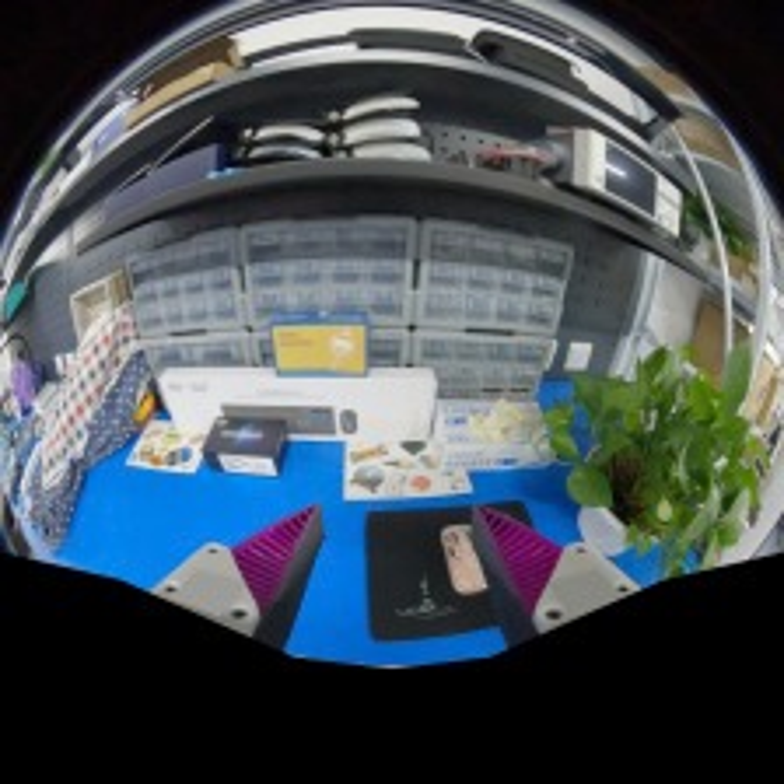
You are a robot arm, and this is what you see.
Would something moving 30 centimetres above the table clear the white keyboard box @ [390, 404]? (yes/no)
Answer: yes
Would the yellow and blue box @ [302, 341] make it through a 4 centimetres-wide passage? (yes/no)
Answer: no
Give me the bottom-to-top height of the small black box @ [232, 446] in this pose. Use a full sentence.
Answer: In this pose, the height of the small black box @ [232, 446] is 5.7 centimetres.
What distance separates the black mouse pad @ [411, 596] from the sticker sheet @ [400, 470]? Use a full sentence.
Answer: From the black mouse pad @ [411, 596] to the sticker sheet @ [400, 470] it is 22.7 centimetres.
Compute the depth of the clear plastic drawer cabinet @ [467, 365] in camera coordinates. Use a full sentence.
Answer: The camera's distance to the clear plastic drawer cabinet @ [467, 365] comes out to 57.3 centimetres.
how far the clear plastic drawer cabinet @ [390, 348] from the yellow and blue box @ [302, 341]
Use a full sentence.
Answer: The real-world distance between the clear plastic drawer cabinet @ [390, 348] and the yellow and blue box @ [302, 341] is approximately 15.9 centimetres.
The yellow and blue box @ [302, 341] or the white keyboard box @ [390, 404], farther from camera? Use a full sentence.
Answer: Of the yellow and blue box @ [302, 341] and the white keyboard box @ [390, 404], the one with the larger depth is the white keyboard box.
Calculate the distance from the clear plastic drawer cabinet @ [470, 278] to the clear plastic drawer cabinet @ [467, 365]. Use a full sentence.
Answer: Taking depth into account, the clear plastic drawer cabinet @ [470, 278] and the clear plastic drawer cabinet @ [467, 365] are 17.1 centimetres apart.
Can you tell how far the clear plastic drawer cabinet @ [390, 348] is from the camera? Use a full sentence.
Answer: The photo places the clear plastic drawer cabinet @ [390, 348] at a depth of 53.9 centimetres.
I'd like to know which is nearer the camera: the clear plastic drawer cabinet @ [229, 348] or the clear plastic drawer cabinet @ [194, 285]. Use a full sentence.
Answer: Of the clear plastic drawer cabinet @ [194, 285] and the clear plastic drawer cabinet @ [229, 348], the one nearer the lens is the clear plastic drawer cabinet @ [194, 285].
